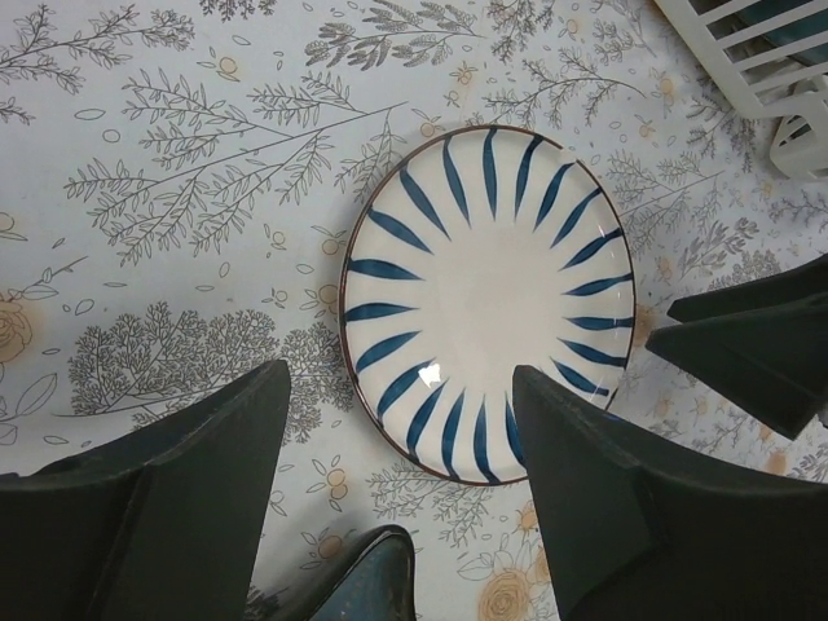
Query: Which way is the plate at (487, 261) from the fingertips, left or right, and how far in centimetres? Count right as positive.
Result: 4.9
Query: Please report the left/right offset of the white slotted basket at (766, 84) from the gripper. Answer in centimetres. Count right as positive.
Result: 25.2
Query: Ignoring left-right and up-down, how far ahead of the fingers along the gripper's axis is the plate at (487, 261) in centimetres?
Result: 13.0
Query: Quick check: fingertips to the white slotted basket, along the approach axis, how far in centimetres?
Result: 26.6
